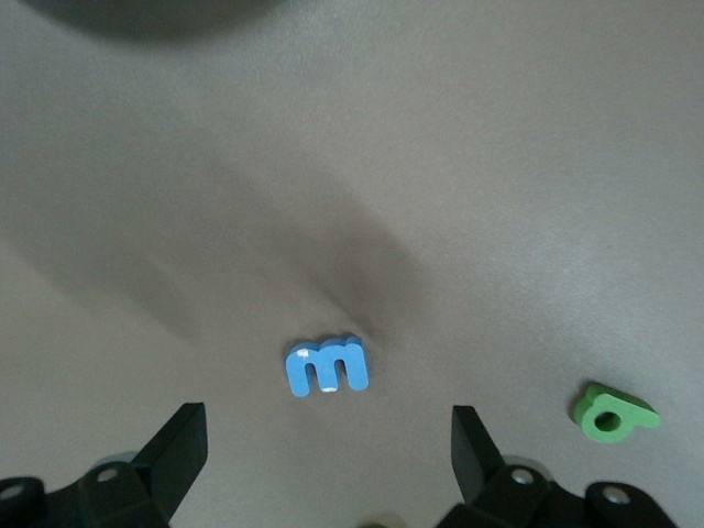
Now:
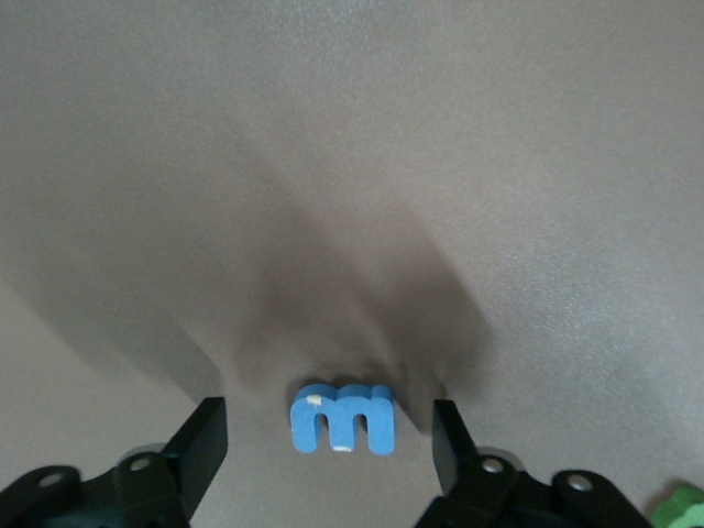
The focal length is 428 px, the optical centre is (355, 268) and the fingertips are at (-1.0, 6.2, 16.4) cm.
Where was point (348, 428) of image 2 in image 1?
[331, 372]
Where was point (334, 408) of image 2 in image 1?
[319, 357]
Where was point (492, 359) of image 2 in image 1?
[433, 303]
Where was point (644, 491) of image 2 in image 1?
[564, 393]
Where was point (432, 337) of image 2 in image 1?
[385, 292]
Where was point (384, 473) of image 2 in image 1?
[365, 407]
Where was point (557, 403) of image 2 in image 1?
[487, 332]
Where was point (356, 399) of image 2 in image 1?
[335, 347]
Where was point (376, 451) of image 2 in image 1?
[356, 388]
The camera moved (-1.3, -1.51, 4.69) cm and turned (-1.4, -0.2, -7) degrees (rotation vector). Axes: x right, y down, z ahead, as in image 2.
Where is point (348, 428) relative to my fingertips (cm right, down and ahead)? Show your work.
Same point in image 1: (331, 372)
Lens distortion: small
Without the rotation = (331, 372) rotated by (1.4, 0.2, 7) degrees = (321, 357)
Parallax in y = 357 - 428 = -71 px
Pixels from centre = 357 - 268 = 89 px
Depth = (focal length * move down - pixels from centre * move ahead) / parallax = (428 * (-1.51) - 89 * 4.69) / (-71) = (-646.28 - 417.41) / (-71) = -1063.69 / (-71) = 15.0 cm
Right of the camera = (x - centre x) * depth / focal length = (348 - 355) * 15.0 / 428 = -0.2 cm
Down from the camera = (y - centre y) * depth / focal length = (428 - 268) * 15.0 / 428 = 5.6 cm
Offset = (right, down, depth) - fingertips = (-0.2, 5.6, 15.0) - (-1.0, 6.2, 16.4) = (0.8, -0.6, -1.4) cm
Between the fingers? yes
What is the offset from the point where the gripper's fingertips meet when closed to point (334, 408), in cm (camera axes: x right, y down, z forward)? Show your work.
Same point in image 1: (319, 357)
Lens distortion: small
Without the rotation = (319, 357) rotated by (1.4, 0.2, 7) degrees = (311, 341)
Parallax in y = 341 - 408 = -67 px
Pixels from centre = 341 - 268 = 73 px
Depth = (focal length * move down - pixels from centre * move ahead) / parallax = (428 * (-1.51) - 73 * 4.69) / (-67) = (-646.28 - 342.37) / (-67) = -988.65 / (-67) = 14.8 cm
Right of the camera = (x - centre x) * depth / focal length = (334 - 355) * 14.8 / 428 = -0.7 cm
Down from the camera = (y - centre y) * depth / focal length = (408 - 268) * 14.8 / 428 = 4.8 cm
Offset = (right, down, depth) - fingertips = (-0.7, 4.8, 14.8) - (-1.0, 6.2, 16.4) = (0.3, -1.4, -1.6) cm
Between the fingers? maybe
